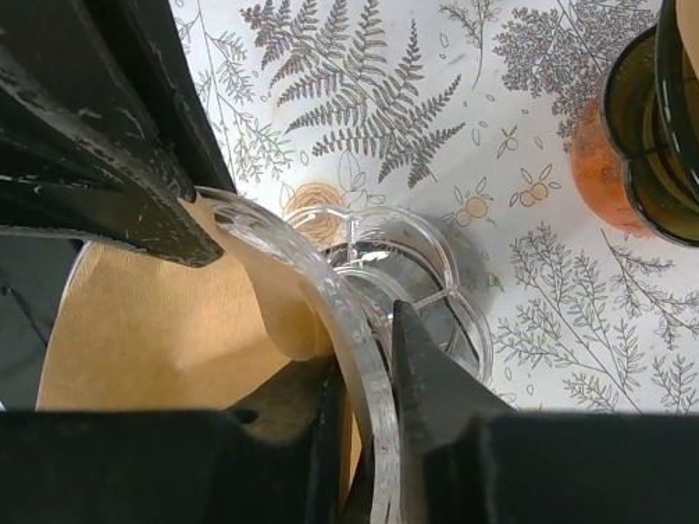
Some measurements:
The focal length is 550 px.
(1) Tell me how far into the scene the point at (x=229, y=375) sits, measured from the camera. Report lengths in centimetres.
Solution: It's about 14.7cm away.
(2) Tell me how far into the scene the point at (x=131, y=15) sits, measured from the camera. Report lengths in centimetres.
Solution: It's about 8.7cm away.
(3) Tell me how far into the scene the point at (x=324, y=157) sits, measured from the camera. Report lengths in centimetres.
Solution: It's about 33.7cm away.
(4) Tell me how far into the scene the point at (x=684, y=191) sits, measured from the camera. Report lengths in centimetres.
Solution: It's about 16.9cm away.
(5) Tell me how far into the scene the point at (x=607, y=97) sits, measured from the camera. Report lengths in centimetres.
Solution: It's about 17.1cm away.
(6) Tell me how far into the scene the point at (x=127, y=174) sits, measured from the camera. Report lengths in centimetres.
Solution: It's about 9.3cm away.
